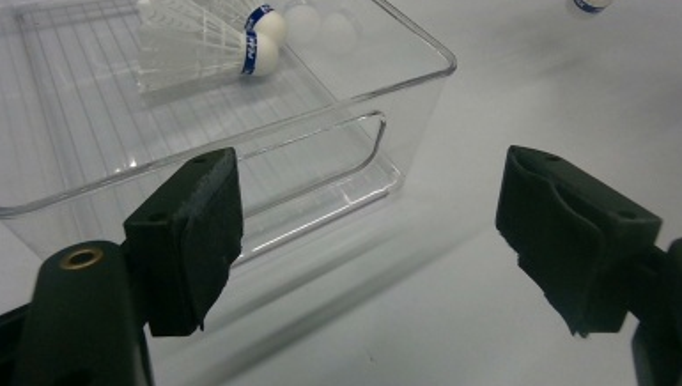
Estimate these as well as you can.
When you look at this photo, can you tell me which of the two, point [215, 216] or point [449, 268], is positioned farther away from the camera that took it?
point [449, 268]

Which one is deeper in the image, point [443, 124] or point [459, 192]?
point [443, 124]

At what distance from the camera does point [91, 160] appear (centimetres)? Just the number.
19.4

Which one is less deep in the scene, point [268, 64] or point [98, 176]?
point [98, 176]

